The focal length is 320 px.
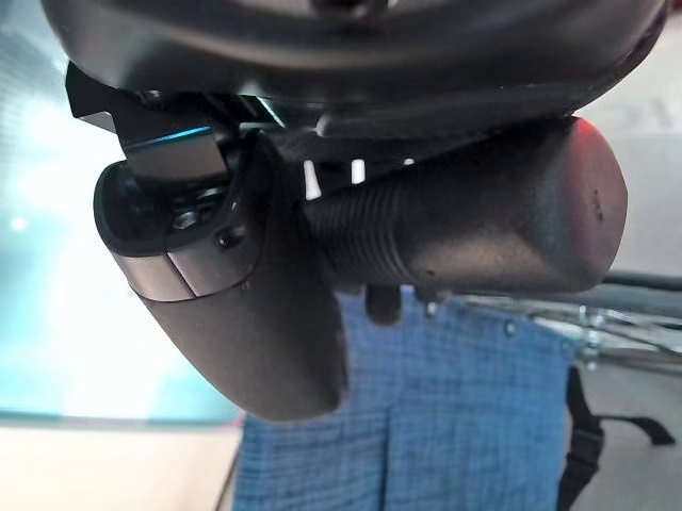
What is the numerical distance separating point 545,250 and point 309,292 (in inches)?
1.82

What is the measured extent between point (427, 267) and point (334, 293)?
0.089 feet

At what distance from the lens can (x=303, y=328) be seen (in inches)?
2.84

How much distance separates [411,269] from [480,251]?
1.4 centimetres

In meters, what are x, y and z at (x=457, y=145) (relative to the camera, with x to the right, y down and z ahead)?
(0.024, -0.025, 0.066)

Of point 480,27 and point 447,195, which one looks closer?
point 480,27

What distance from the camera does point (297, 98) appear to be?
50 millimetres

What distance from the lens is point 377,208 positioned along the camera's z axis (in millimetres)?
71

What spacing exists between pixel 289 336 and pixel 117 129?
49 millimetres

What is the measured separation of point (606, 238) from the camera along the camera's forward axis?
6.0 cm

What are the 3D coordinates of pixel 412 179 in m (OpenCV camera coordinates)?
(0.016, -0.018, 0.068)

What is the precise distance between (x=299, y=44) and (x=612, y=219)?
2.50 inches

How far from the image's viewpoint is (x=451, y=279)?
6.7cm

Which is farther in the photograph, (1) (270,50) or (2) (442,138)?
(2) (442,138)

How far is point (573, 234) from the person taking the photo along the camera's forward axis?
0.055m

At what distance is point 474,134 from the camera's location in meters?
0.061

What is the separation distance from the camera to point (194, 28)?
0.039 metres

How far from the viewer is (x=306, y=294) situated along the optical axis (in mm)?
71

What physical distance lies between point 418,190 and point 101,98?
0.059 metres

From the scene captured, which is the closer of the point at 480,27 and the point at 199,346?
the point at 480,27

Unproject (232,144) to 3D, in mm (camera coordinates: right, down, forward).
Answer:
(-19, -22, 58)
